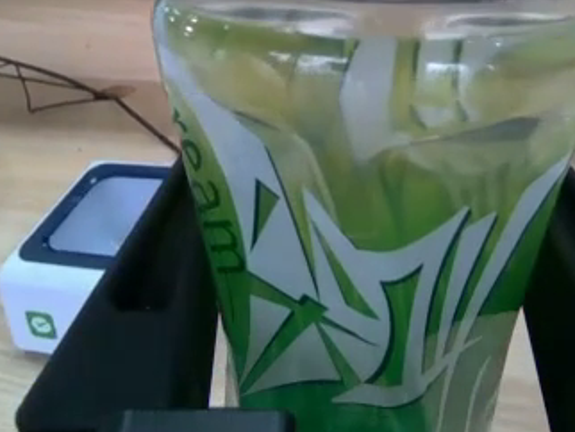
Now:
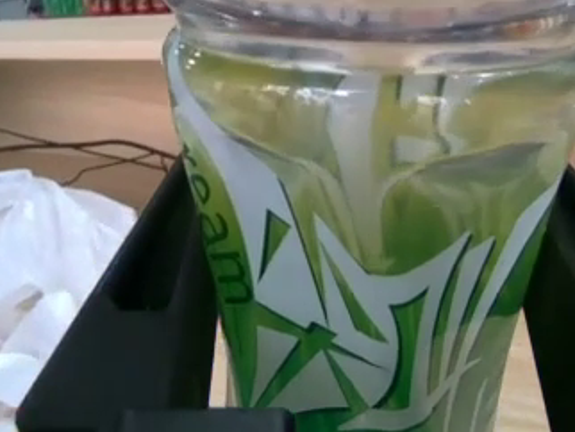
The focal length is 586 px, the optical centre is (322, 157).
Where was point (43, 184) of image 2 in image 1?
out of view
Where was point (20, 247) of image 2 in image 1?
out of view
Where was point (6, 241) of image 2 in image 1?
out of view
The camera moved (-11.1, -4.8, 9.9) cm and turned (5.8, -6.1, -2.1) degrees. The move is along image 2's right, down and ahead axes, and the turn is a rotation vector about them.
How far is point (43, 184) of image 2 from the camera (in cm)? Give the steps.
Same point in image 1: out of view, so can't triangulate
Depth by eye ≈ 47.7 cm
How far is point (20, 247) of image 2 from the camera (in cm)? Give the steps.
Same point in image 1: out of view, so can't triangulate
Depth by eye ≈ 42.7 cm
